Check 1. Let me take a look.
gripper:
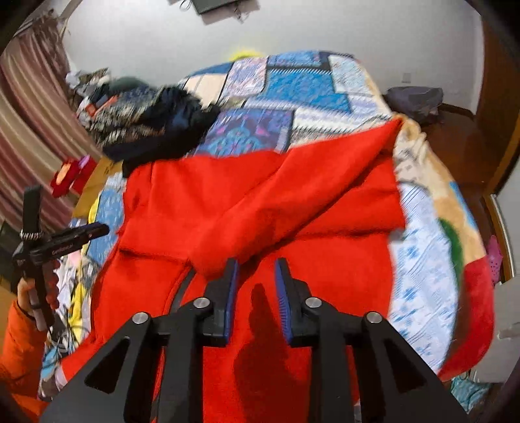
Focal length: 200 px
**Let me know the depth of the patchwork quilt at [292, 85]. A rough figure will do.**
The distance between the camera and the patchwork quilt at [292, 85] comes out to 53 cm.

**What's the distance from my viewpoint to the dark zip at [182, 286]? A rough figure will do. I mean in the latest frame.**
Measured from the camera, the dark zip at [182, 286] is 18 cm away.

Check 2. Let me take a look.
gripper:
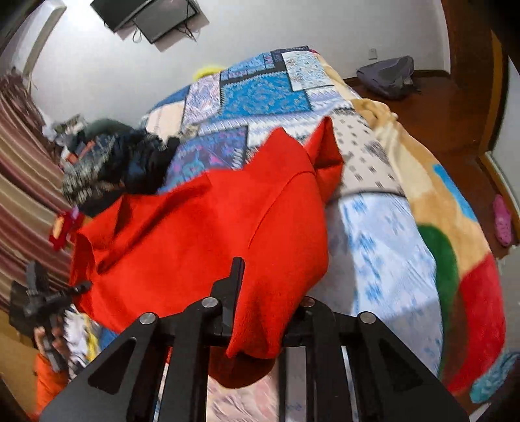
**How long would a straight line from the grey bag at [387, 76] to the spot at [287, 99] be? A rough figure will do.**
The distance of the grey bag at [387, 76] from the spot at [287, 99] is about 103 cm.

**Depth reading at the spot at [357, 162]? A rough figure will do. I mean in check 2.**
Along the camera's viewing axis, the spot at [357, 162] is 19 cm out.

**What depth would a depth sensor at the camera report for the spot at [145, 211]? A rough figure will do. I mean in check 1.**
In camera coordinates, the spot at [145, 211] has a depth of 28 cm.

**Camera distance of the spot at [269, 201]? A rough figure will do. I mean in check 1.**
Measured from the camera, the spot at [269, 201] is 17 cm away.

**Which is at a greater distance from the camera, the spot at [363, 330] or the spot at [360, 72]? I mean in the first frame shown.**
Looking at the spot at [363, 330] and the spot at [360, 72], the one further back is the spot at [360, 72].

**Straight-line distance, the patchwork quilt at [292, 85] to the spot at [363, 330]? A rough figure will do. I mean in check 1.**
The vector from the patchwork quilt at [292, 85] to the spot at [363, 330] has a length of 66 cm.

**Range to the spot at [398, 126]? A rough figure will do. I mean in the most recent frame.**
The picture puts the spot at [398, 126] at a depth of 24 cm.

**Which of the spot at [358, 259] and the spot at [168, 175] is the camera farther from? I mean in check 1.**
Ranking the spot at [358, 259] and the spot at [168, 175] by depth, the farther comes out as the spot at [168, 175].

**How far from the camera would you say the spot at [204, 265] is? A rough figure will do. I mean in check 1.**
Measured from the camera, the spot at [204, 265] is 17 cm away.

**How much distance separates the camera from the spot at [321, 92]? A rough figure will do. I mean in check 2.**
The spot at [321, 92] has a depth from the camera of 42 cm.

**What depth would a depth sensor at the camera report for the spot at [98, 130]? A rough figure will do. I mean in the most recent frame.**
Looking through the camera, the spot at [98, 130] is about 118 cm away.

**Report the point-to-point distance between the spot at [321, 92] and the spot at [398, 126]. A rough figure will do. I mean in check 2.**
The 3D distance between the spot at [321, 92] and the spot at [398, 126] comes to 26 cm.

